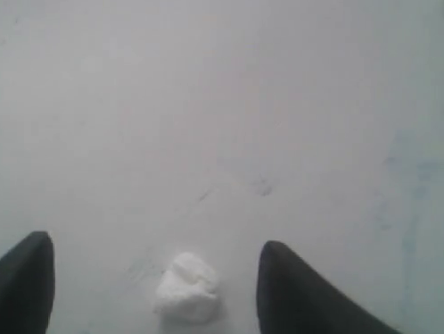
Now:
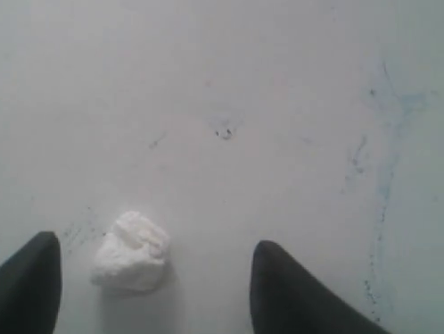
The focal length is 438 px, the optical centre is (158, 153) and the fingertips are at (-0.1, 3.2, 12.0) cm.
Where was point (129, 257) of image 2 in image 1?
[187, 290]
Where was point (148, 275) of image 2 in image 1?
[202, 308]
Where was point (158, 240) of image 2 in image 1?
[209, 278]
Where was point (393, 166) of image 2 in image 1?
[414, 224]
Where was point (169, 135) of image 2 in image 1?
[217, 190]
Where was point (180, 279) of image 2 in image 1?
[229, 314]
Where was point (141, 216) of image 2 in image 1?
[195, 257]
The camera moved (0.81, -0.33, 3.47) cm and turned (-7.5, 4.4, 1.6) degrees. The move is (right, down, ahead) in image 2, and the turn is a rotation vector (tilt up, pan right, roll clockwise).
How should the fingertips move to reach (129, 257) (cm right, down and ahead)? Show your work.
Match in image 1: (187, 290)
Lens distortion: small
Corrected for the turn = (187, 290) rotated by (7.5, -4.4, -1.6) degrees = (156, 229)
Parallax in y = 229 - 257 = -28 px
Pixels from centre = 229 - 153 = 76 px
Depth = (focal length × move down - pixels from centre × move ahead) / parallax = (438 × (-0.33) - 76 × 3.47) / (-28) = (-144.54 - 263.72) / (-28) = -408.26 / (-28) = 14.6 cm
Right of the camera = (x - centre x) × depth / focal length = (129 - 158) × 14.6 / 438 = -1.0 cm
Down from the camera = (y - centre y) × depth / focal length = (257 - 153) × 14.6 / 438 = 3.5 cm
Offset = (right, down, depth) - fingertips = (-1.0, 3.5, 14.6) - (-0.1, 3.2, 12.0) = (-0.9, 0.3, 2.6) cm
Would closing now pinch that exact spot? no
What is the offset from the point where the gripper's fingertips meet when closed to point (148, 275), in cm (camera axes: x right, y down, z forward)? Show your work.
Match in image 1: (202, 308)
Lens distortion: small
Corrected for the turn = (202, 308) rotated by (7.5, -4.4, -1.6) degrees = (171, 245)
Parallax in y = 245 - 275 = -30 px
Pixels from centre = 245 - 153 = 92 px
Depth = (focal length × move down - pixels from centre × move ahead) / parallax = (438 × (-0.33) - 92 × 3.47) / (-30) = (-144.54 - 319.24) / (-30) = -463.78 / (-30) = 15.5 cm
Right of the camera = (x - centre x) × depth / focal length = (148 - 158) × 15.5 / 438 = -0.4 cm
Down from the camera = (y - centre y) × depth / focal length = (275 - 153) × 15.5 / 438 = 4.3 cm
Offset = (right, down, depth) - fingertips = (-0.4, 4.3, 15.5) - (-0.1, 3.2, 12.0) = (-0.3, 1.1, 3.5) cm
Would closing now pinch that exact spot? no
